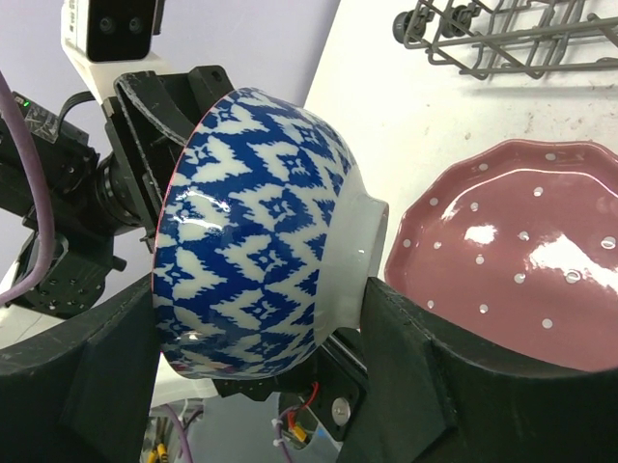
Query: Point [175, 197] — depth?
Result: Approximately 5 inches
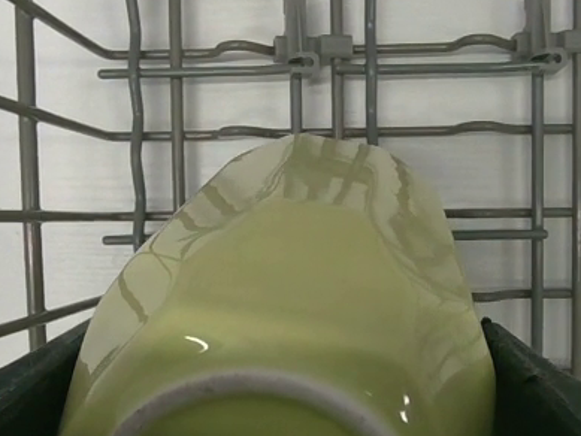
Query: Point [294, 403] — depth?
Result: Approximately 3 inches
